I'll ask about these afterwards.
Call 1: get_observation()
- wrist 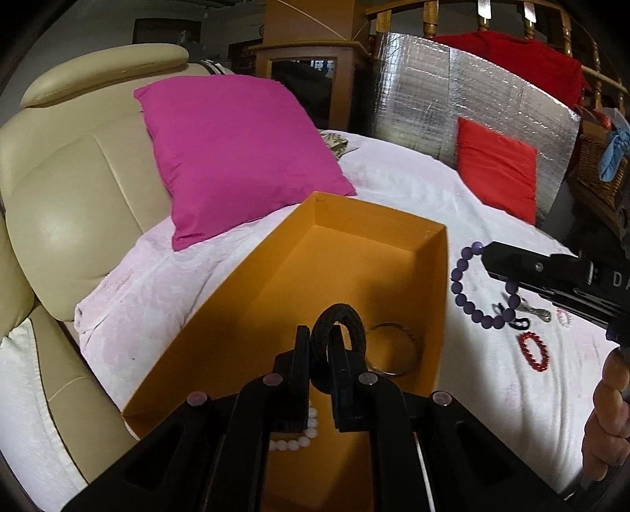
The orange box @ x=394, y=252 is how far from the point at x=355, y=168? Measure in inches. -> 13.8 inches
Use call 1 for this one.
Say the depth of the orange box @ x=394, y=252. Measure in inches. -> 13.3 inches
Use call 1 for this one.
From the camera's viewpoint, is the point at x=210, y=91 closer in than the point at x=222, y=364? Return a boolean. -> false
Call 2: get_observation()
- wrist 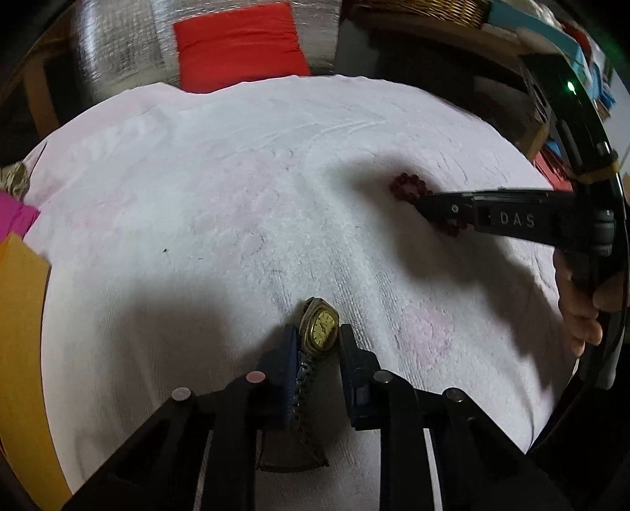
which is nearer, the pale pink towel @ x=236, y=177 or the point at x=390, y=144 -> the pale pink towel @ x=236, y=177
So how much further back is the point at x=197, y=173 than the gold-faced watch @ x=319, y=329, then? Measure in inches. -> 3.2 inches
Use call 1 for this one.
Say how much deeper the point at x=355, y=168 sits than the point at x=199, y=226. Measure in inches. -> 10.2 inches
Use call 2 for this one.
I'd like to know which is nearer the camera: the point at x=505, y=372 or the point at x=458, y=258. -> the point at x=505, y=372
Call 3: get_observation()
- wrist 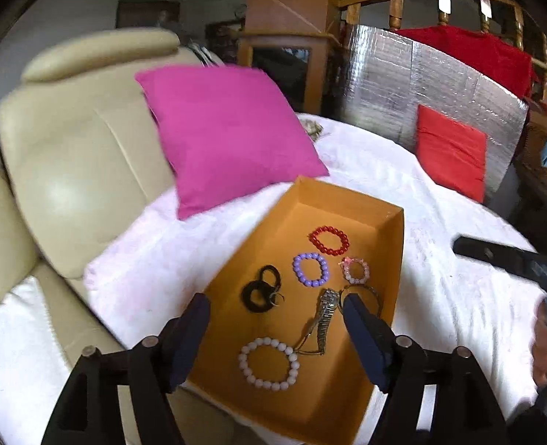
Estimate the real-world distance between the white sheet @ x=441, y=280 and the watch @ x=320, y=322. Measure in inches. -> 9.4 inches
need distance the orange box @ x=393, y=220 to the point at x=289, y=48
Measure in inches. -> 33.6 inches
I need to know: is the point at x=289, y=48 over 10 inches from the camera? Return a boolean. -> true
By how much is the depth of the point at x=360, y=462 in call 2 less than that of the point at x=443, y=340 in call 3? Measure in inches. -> 5.0 inches
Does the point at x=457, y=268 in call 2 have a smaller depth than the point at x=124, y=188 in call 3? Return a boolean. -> true
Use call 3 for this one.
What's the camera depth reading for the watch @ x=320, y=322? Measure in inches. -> 9.7 inches
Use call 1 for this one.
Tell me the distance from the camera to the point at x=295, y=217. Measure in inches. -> 12.1 inches
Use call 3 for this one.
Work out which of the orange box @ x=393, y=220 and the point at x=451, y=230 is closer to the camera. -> the orange box @ x=393, y=220
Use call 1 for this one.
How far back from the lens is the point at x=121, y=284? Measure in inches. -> 10.8 inches
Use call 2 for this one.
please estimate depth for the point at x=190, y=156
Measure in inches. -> 8.3 inches
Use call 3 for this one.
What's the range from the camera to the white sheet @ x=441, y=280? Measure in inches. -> 11.8 inches
